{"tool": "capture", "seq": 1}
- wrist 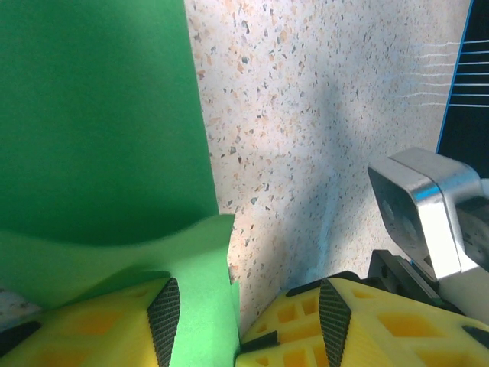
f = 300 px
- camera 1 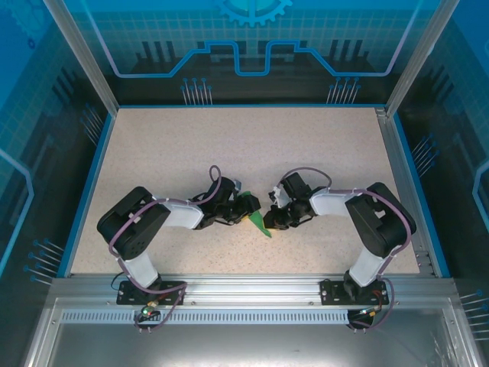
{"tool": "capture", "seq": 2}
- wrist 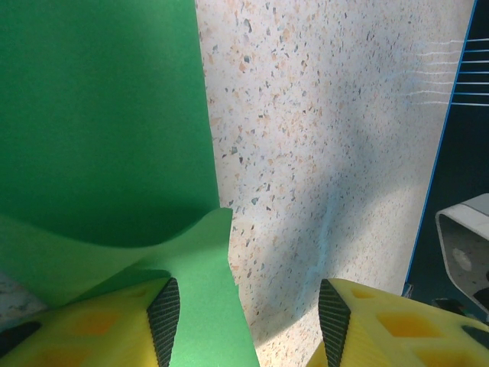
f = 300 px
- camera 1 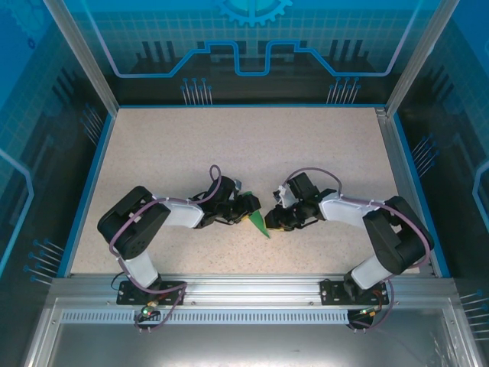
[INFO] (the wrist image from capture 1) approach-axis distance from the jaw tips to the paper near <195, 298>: 7 mm
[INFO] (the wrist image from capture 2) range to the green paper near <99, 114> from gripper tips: 66 mm
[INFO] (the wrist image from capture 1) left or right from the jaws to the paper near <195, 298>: left
